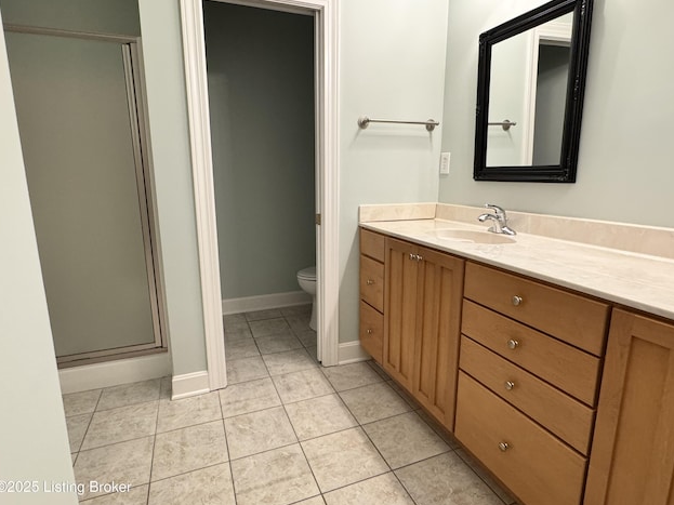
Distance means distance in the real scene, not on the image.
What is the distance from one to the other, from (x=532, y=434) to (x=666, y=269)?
2.08 ft

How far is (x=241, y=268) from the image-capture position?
3160 millimetres

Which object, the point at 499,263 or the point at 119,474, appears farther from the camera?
the point at 119,474

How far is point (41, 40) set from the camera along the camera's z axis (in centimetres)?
177

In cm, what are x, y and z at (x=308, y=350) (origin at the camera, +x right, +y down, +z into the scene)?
(-19, 66, 250)

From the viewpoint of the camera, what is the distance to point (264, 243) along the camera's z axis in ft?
10.5

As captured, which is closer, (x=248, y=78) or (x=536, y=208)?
(x=536, y=208)

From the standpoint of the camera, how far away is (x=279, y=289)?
3314 mm

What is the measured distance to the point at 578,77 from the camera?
1.44 metres

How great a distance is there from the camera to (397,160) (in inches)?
86.2

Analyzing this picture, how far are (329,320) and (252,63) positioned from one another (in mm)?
2076

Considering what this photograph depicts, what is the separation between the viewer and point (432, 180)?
2293 millimetres

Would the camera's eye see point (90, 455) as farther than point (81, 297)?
No

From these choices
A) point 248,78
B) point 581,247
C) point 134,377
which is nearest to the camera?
point 581,247

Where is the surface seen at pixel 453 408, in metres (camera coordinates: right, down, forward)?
(0.46, 0.61, 1.47)

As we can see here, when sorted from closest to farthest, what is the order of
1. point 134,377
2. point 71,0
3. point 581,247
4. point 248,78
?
1. point 581,247
2. point 71,0
3. point 134,377
4. point 248,78

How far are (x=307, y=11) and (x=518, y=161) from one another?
1304 mm

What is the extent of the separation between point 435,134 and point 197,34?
1.37m

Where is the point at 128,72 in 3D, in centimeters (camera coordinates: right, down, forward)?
(-106, -91, 190)

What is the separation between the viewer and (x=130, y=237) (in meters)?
2.07

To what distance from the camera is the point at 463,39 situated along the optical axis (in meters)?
2.04

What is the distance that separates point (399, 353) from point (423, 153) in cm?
119

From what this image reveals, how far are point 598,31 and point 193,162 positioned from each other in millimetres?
1749
